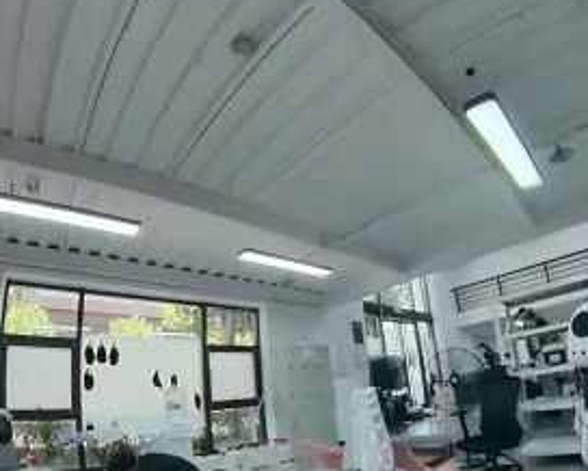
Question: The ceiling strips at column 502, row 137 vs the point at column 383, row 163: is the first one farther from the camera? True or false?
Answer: false

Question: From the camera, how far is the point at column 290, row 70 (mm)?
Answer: 1939 millimeters or so.

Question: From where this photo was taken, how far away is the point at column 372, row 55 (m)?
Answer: Somewhere near 1.629 meters.

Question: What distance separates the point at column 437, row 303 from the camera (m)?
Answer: About 4.598 meters.

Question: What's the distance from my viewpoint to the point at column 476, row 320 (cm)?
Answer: It's 440.4 centimeters away.

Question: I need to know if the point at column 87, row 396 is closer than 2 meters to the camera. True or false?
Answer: false

